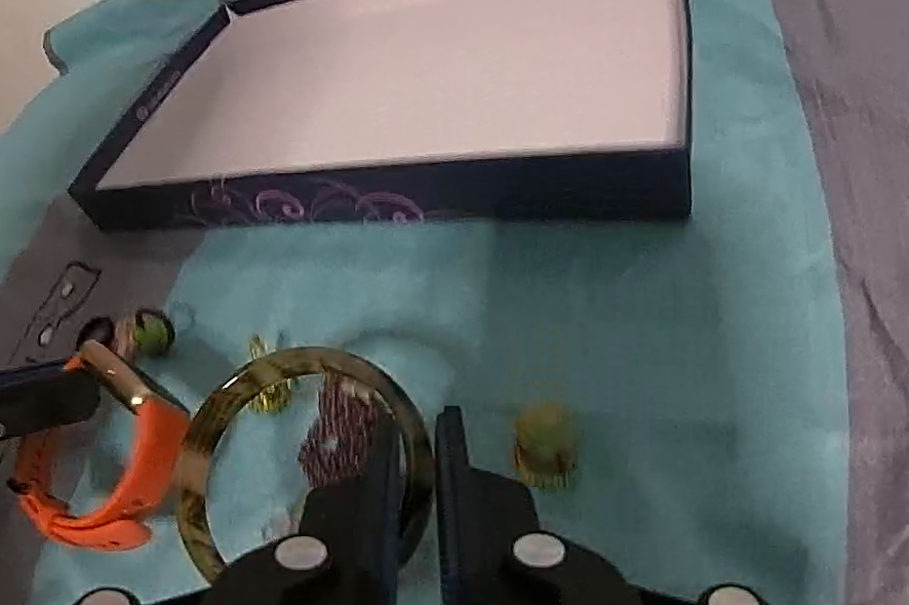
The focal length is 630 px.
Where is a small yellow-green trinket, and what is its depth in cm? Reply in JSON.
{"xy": [547, 431], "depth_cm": 15.6}
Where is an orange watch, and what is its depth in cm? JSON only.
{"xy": [113, 524], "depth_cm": 15.1}
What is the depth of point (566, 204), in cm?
20.0
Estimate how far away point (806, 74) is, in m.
0.209
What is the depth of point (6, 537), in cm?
20.6
